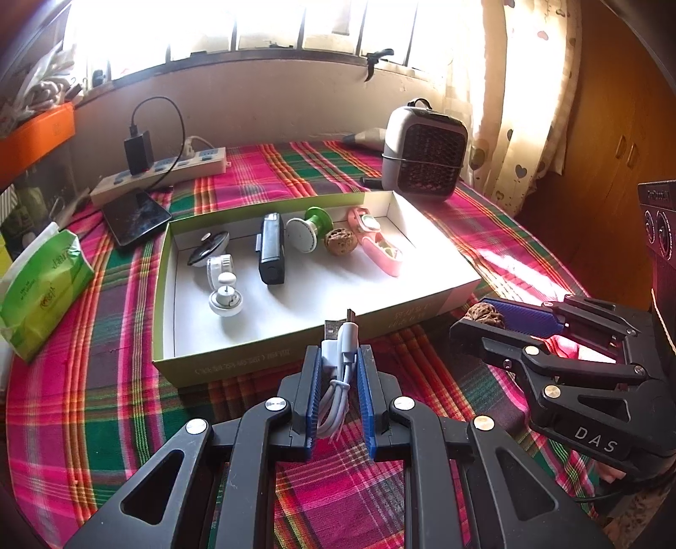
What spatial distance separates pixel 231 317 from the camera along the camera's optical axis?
0.588ft

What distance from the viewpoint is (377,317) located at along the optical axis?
6.34 inches

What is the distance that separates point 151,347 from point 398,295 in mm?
201

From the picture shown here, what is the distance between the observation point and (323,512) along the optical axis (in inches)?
3.98

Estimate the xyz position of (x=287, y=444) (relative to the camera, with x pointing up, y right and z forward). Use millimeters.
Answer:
(-46, -15, 66)

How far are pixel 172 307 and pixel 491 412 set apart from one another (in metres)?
0.250

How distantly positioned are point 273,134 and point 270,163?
0.157 metres

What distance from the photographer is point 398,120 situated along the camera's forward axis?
26.4cm

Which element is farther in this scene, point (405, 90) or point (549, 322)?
point (405, 90)

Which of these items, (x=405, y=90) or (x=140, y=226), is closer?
(x=140, y=226)

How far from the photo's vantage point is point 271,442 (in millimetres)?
65

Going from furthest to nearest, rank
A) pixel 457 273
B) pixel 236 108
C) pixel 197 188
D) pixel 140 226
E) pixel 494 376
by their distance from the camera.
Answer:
1. pixel 236 108
2. pixel 197 188
3. pixel 140 226
4. pixel 457 273
5. pixel 494 376

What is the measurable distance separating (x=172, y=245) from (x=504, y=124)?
89.6 cm

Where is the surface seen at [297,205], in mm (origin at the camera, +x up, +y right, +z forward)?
(80, -40, 243)

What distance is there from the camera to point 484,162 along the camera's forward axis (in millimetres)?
437

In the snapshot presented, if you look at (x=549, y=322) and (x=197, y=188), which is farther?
(x=197, y=188)

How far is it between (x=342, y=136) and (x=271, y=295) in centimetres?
51.6

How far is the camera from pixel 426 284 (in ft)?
0.749

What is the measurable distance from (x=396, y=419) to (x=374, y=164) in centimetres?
45.2

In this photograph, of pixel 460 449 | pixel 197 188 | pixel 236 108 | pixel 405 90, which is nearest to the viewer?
pixel 460 449

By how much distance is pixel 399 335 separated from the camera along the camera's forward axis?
0.187m

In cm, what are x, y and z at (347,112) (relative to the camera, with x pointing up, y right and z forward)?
(40.9, 2.3, 51.1)

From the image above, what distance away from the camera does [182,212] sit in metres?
0.268
